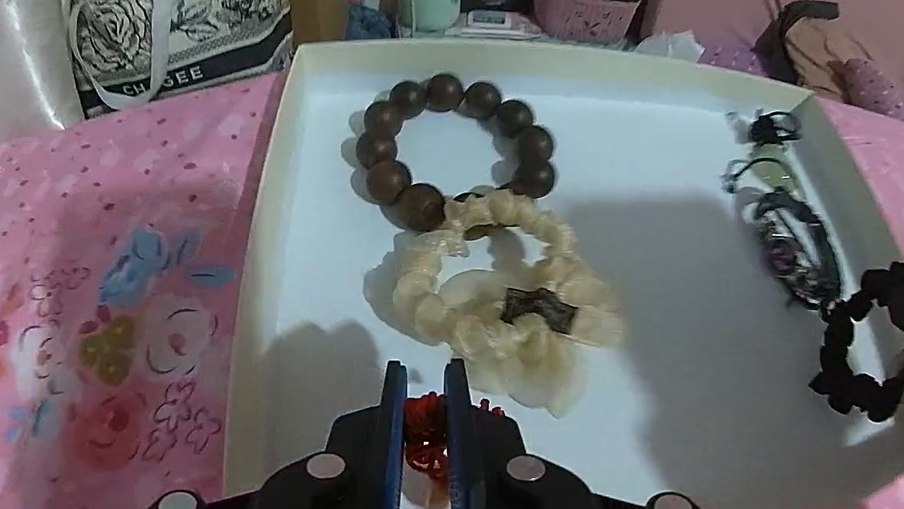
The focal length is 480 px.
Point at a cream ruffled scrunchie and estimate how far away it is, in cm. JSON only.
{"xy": [524, 360], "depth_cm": 15.6}
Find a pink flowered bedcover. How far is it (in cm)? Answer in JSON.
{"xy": [43, 385], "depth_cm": 14.8}
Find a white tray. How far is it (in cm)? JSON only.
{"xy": [704, 406], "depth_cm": 16.4}
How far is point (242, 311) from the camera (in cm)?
14.6
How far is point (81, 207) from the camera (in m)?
0.202
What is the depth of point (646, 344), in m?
0.178
